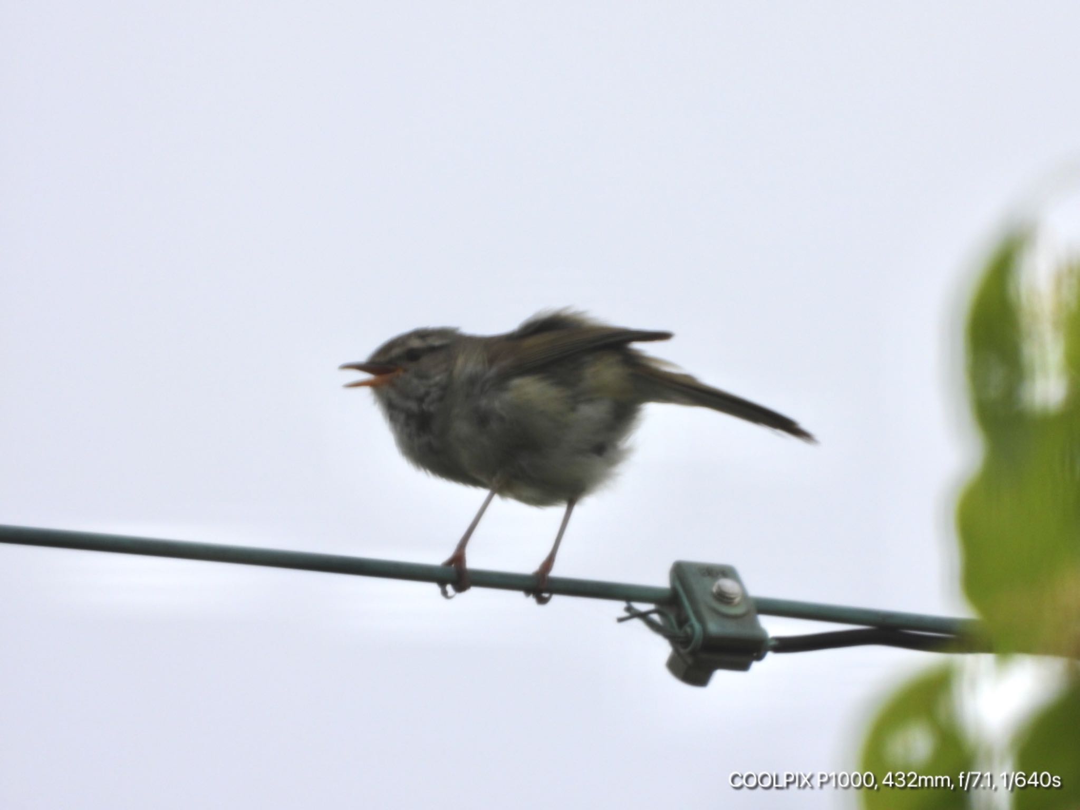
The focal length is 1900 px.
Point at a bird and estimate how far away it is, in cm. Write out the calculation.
Pixel: (531, 410)
Edge pixels: (347, 387), (797, 422)
Apparent span = √((797 - 347)² + (422 - 387)²) = 451 px
Actual span ≈ 15.2 cm
Depth = focal length × actual span / apparent span = 1900 × 15.2 / 451 = 64.0 cm
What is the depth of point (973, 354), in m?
0.29
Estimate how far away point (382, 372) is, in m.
0.68
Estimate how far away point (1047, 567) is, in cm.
29.0
